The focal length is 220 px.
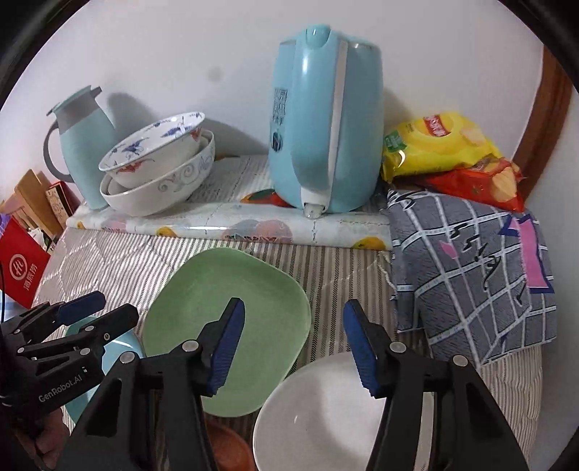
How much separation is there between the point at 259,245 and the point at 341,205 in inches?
4.13

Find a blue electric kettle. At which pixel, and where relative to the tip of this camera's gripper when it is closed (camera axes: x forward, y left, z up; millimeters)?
[326, 123], offset (3, -20, 119)

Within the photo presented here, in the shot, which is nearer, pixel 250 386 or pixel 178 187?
pixel 250 386

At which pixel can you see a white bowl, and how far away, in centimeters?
[337,413], 13.6 centimeters

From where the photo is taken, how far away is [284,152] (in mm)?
221

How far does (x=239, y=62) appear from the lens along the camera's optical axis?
241 millimetres

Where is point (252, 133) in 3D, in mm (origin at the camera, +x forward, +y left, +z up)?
(345, 73, 197)

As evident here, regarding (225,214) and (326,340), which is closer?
(326,340)

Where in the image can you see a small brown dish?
(228,449)

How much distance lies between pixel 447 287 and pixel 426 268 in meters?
0.03

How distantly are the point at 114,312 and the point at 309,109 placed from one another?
0.635 feet

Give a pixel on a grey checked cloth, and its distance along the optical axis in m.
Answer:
(470, 275), 0.167 m

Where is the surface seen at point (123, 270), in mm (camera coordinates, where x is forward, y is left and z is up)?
(237, 235, -33)

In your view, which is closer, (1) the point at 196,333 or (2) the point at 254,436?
(2) the point at 254,436

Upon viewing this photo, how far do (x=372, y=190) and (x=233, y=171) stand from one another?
0.22m

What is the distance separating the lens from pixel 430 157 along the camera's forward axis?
229mm

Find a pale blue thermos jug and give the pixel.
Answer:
(83,138)

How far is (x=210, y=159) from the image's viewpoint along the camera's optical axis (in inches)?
10.90

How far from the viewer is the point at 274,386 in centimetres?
16.6

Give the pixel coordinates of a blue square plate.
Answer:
(112, 348)

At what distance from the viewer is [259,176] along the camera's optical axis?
329 mm

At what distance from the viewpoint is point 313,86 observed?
119 millimetres

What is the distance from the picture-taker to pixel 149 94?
268 millimetres
